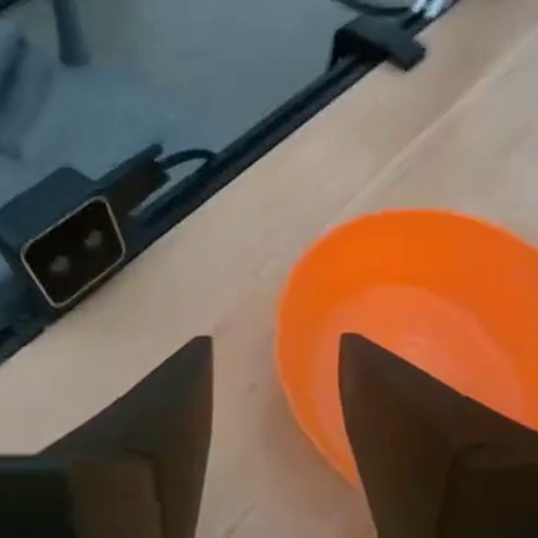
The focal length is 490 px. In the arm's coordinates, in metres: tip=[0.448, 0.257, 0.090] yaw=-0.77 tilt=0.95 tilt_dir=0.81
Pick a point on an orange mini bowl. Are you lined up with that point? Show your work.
Orange mini bowl: pixel (425, 281)
Where the gripper would land if lowered vertically: (263, 460)
Offset right in the image: about 0.074 m
Offset up in the image: about 0.073 m
Image right, in the arm's axes = (cos(yaw), sin(yaw)) = (cos(-0.77), sin(-0.77)) = (0.718, -0.696)
Image up, in the arm's axes = (-sin(yaw), cos(yaw)) = (0.696, 0.718)
Move = offset right * image right + offset up * image up = 0.074 * (0.718, -0.696) + 0.073 * (0.696, 0.718) = (0.104, 0.001) m
New position = tip + move = (0.448, 0.257) + (0.104, 0.001) = (0.552, 0.258) m
Length of the move = sqrt(0.104^2 + 0.001^2) = 0.104 m
Lined up (within 0.02 m)? 0.104 >= 0.02, so no
